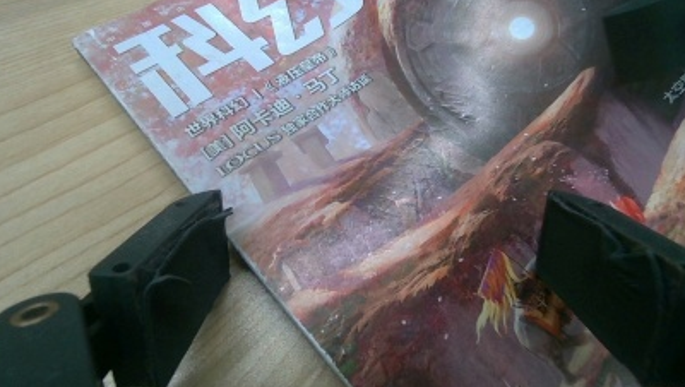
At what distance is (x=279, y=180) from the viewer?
4.18 inches

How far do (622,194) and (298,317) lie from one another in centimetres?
10.2

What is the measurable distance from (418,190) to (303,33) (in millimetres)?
73

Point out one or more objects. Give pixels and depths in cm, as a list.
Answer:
- magazine (427,180): 11.0 cm

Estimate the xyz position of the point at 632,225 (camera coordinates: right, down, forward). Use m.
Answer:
(0.055, 0.006, 0.070)

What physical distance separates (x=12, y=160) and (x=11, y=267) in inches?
1.38

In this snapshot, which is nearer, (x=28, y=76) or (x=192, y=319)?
(x=192, y=319)

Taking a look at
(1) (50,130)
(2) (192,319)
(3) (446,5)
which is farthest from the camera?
(3) (446,5)

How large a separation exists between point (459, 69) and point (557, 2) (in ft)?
0.166

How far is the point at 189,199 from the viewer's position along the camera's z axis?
0.082 metres

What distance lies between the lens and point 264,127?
0.114 m

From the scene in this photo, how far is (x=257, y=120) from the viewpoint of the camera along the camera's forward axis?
0.115 meters

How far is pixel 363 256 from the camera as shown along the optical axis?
0.322 feet

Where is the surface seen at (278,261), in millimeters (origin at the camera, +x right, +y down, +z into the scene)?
(-17, 17, 96)

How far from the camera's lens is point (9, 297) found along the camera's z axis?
0.092 metres

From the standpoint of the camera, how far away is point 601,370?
0.293ft

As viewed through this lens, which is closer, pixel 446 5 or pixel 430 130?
pixel 430 130

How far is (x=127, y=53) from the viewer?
0.124 m
